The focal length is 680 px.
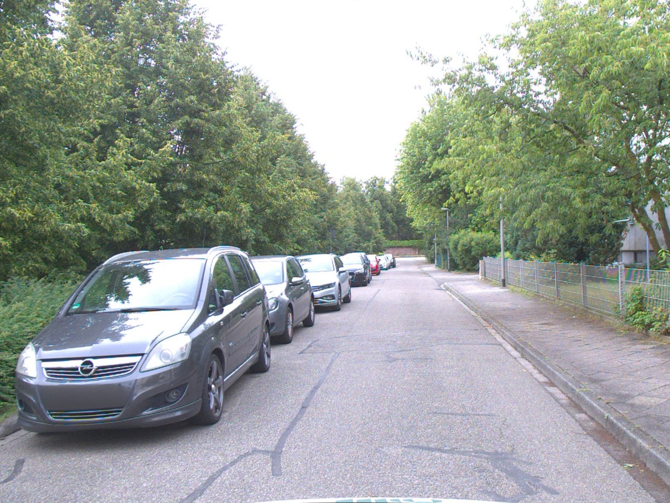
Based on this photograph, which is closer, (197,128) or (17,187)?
(17,187)

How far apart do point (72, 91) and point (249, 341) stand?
4.82m

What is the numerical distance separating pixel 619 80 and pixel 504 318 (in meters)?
4.92

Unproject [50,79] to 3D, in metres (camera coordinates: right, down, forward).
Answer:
(-4.04, -2.33, 9.70)

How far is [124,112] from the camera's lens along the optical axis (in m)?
17.5

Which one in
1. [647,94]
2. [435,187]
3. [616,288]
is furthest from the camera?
[435,187]

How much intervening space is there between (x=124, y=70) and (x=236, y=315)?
481cm

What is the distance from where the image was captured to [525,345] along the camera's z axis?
33.6 feet

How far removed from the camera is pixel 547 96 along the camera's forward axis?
1516 centimetres

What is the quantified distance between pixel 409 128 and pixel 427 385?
156 feet

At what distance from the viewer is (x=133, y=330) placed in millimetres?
5853

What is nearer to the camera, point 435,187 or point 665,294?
point 665,294

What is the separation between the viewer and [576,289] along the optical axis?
14824 millimetres

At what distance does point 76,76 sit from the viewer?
31.9 ft

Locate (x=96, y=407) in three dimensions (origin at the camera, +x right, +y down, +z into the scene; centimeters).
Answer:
(-190, 118, 544)

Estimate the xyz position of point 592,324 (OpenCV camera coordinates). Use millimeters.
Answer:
(4595, 1242, 11936)

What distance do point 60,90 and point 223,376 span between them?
5204 millimetres

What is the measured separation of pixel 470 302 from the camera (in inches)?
728

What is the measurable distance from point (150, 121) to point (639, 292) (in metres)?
12.4

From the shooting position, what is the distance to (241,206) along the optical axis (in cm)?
1838

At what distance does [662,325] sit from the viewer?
31.5 feet

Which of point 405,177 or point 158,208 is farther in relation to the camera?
point 405,177

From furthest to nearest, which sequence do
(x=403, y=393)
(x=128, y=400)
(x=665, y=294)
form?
(x=665, y=294)
(x=403, y=393)
(x=128, y=400)
